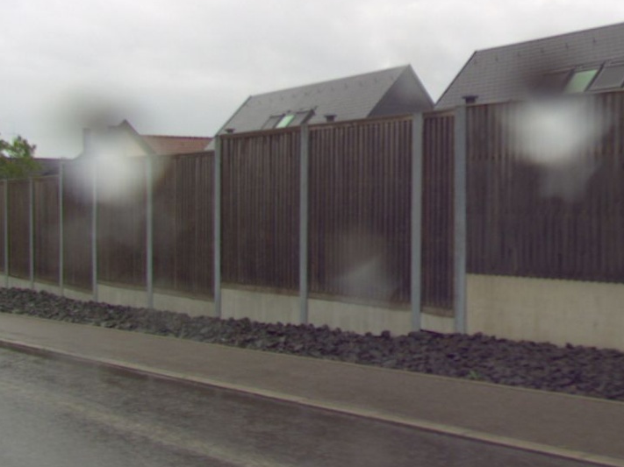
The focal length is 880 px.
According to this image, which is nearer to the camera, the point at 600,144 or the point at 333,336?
the point at 600,144

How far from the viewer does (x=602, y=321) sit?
892 cm

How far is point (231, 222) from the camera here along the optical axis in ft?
47.9

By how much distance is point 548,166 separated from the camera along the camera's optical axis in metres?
9.39

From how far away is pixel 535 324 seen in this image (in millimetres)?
9569

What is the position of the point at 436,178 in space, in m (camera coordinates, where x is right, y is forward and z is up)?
(1.56, 10.76, 0.66)

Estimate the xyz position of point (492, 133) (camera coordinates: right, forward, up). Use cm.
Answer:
(210, 997, 113)

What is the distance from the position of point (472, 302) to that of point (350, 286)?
2324 millimetres

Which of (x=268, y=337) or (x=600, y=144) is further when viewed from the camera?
(x=268, y=337)

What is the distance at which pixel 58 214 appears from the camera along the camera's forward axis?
20.9m

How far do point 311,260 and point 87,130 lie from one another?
56841mm

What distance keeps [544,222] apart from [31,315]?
37.3 ft

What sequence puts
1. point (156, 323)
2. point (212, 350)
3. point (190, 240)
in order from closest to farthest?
point (212, 350)
point (156, 323)
point (190, 240)

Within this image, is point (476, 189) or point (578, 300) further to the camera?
point (476, 189)

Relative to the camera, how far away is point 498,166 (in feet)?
32.5

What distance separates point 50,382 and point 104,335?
8916 millimetres

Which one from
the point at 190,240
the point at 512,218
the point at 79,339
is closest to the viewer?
the point at 512,218

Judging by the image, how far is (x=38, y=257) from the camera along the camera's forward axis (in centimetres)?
2241

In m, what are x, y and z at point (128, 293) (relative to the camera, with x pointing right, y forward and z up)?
(-3.47, 17.76, -1.14)

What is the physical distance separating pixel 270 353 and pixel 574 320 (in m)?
3.67

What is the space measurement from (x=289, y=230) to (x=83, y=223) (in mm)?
7631

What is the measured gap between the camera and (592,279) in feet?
29.5

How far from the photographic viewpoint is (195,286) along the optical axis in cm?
1566
